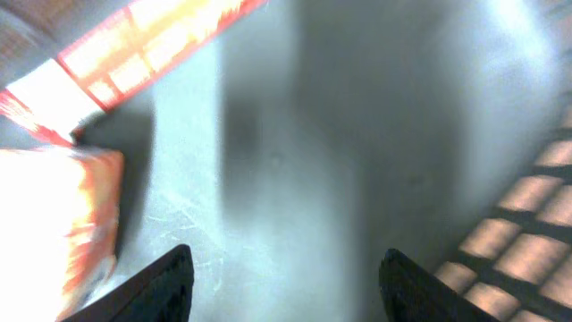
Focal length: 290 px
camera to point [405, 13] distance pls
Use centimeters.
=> approx. 17.0 cm
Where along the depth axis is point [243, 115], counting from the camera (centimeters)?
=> approx. 15.6 cm
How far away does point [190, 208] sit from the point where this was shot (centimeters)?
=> approx. 15.3 cm
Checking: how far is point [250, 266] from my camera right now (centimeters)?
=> approx. 16.1 cm
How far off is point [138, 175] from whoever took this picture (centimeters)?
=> approx. 14.9 cm
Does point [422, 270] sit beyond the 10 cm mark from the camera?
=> no
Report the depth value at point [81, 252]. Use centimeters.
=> approx. 12.0 cm
